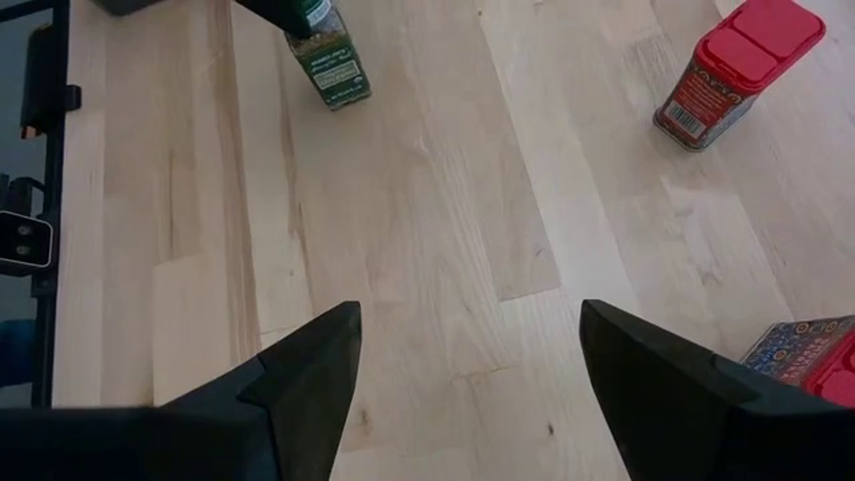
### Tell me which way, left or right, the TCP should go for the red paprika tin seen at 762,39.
Relative to the end effector, the red paprika tin seen at 762,39 falls on the right.

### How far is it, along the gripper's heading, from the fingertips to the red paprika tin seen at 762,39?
The forward distance from the fingertips along the approach axis to the red paprika tin seen at 762,39 is 186 millimetres.

